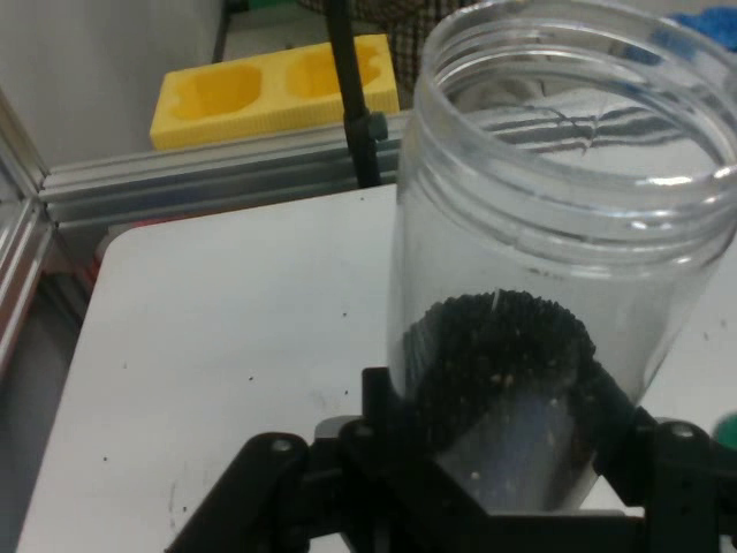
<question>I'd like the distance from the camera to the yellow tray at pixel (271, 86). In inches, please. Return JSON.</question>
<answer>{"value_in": 34.2}</answer>
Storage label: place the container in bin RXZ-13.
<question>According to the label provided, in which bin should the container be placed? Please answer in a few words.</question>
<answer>Bin RXZ-13</answer>
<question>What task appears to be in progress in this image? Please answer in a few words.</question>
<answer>Holding or moving a jar</answer>
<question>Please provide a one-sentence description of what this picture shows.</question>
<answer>A black gripper holds a clear, open jar containing dark granular material above a white work surface, with a yellow block with recesses in the background.</answer>
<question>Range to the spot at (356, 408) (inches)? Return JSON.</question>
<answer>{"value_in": 19.2}</answer>
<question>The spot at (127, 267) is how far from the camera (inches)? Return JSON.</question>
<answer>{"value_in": 25.3}</answer>
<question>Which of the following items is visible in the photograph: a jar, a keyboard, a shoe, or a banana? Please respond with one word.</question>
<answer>Jar</answer>
